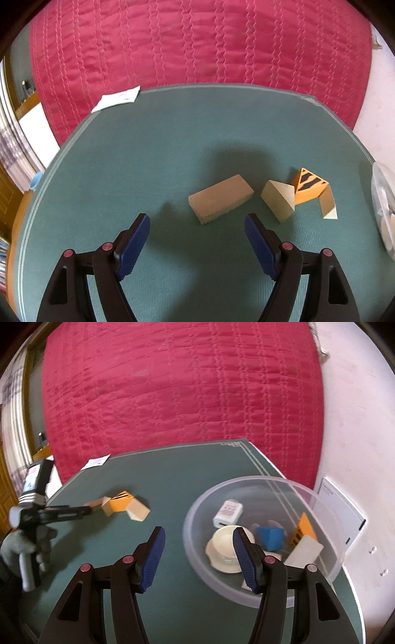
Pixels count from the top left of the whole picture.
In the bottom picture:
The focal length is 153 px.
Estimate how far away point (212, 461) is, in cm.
41.8
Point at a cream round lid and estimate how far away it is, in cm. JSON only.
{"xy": [223, 553], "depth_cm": 15.4}
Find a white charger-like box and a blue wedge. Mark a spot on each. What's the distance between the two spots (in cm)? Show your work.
White charger-like box: pixel (228, 512), depth ≈ 20.8 cm
Blue wedge: pixel (270, 537), depth ≈ 15.9 cm
Gap in the image plane ≈ 4.9 cm
Depth gap = 20.8 - 15.9 = 4.9 cm
Total distance = √(gap in the image plane² + depth gap²) = √(4.9² + 4.9²) = 6.9 cm
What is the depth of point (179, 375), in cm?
48.5
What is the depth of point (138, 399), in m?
0.528
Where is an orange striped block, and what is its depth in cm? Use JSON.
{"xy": [302, 530], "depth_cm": 14.3}
